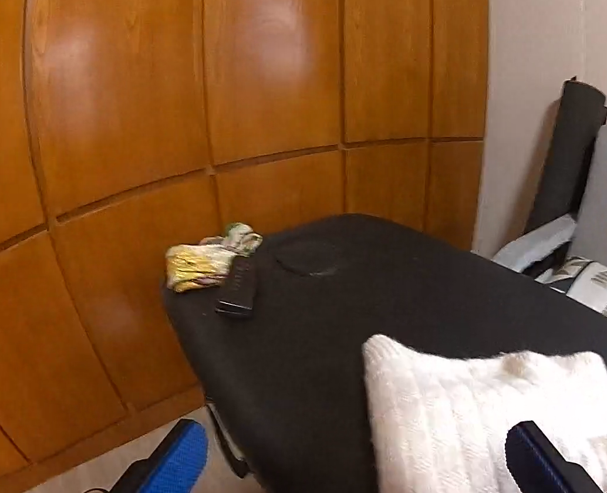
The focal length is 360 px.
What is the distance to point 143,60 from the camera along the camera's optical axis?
0.62 meters

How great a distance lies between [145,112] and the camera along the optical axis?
670 mm

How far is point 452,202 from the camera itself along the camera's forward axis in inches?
53.06

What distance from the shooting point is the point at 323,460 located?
0.29 metres

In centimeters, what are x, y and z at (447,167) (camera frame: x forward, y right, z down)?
(126.0, 52.8, -31.4)

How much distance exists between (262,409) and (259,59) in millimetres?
736

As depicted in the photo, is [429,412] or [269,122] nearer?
[429,412]

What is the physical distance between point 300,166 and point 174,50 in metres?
0.44

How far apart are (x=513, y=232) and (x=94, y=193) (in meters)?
1.48

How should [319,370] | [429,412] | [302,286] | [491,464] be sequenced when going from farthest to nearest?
[302,286] → [319,370] → [429,412] → [491,464]

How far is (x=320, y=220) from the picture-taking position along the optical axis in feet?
3.04

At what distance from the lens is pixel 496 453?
205mm

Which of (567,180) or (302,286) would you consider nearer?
(302,286)

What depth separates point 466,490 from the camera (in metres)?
0.19

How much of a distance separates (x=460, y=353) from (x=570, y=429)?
0.631 ft

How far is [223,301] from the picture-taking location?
1.740 ft

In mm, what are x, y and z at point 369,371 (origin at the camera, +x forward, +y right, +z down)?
(327, 63, 120)

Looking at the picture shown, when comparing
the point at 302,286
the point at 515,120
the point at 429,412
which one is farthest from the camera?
the point at 515,120

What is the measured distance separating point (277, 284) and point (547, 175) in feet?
3.16

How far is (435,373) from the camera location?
29.9cm

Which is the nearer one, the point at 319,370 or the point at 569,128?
the point at 319,370

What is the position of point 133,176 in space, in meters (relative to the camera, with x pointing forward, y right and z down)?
(0.701, -0.364, -0.161)

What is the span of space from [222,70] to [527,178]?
3.835ft
